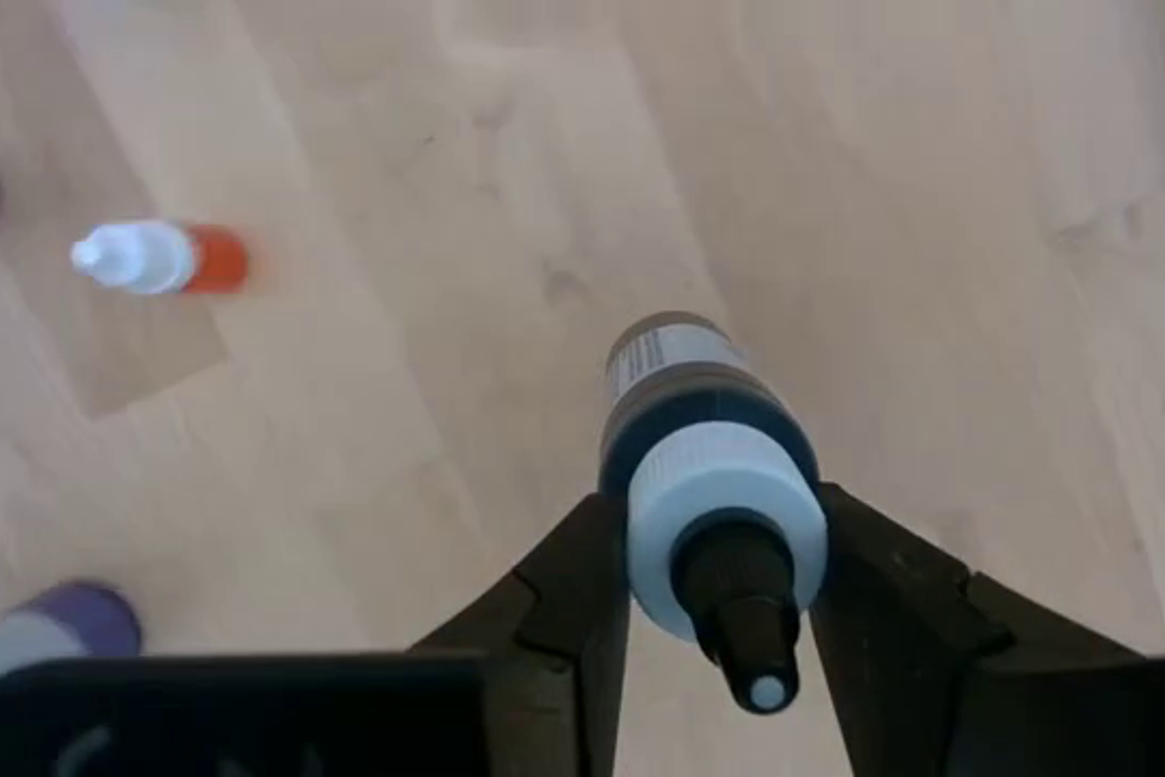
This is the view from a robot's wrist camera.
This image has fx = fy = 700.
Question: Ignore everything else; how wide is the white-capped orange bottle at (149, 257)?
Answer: 1.9 centimeters

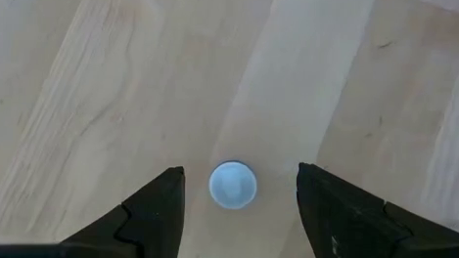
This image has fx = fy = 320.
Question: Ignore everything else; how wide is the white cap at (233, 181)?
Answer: 2.0 centimeters

